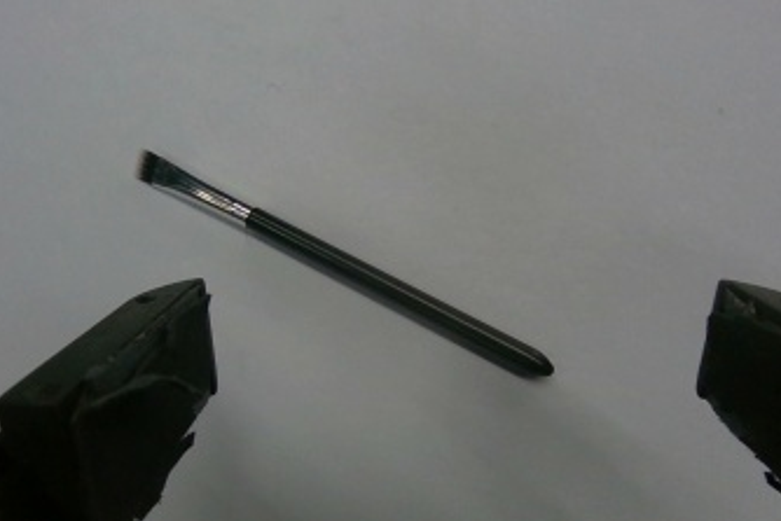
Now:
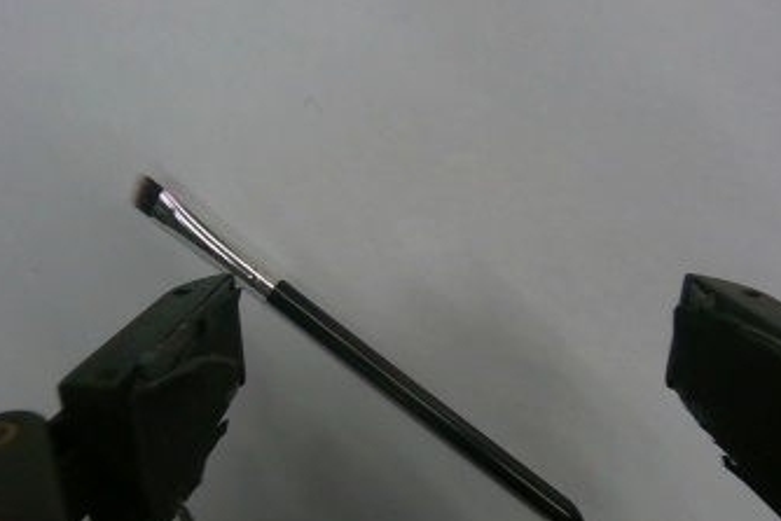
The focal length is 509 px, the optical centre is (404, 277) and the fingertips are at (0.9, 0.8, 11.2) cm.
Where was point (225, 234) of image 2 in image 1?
[211, 184]
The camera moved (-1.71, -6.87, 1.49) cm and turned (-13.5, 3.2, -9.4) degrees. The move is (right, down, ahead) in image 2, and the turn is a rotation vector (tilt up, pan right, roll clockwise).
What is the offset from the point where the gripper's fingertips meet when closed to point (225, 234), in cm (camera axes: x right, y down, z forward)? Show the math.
Same point in image 1: (211, 184)
Lens distortion: small
With the camera's turn undone = (211, 184) rotated by (13.5, -3.2, 9.4) degrees = (190, 11)
Parallax in y = 11 − 234 = -223 px
Pixels from centre = 11 − 277 = -266 px
Depth = (focal length × move down − pixels from centre × move ahead) / parallax = (509 × (-6.87) − (-266) × 1.49) / (-223) = (-3496.83 − (-396.34)) / (-223) = -3100.49 / (-223) = 13.9 cm
Right of the camera = (x − centre x) × depth / focal length = (225 − 404) × 13.9 / 509 = -4.9 cm
Down from the camera = (y − centre y) × depth / focal length = (234 − 277) × 13.9 / 509 = -1.2 cm
Offset = (right, down, depth) − fingertips = (-4.9, -1.2, 13.9) − (0.9, 0.8, 11.2) = (-5.8, -2.0, 2.7) cm
Between the fingers? no
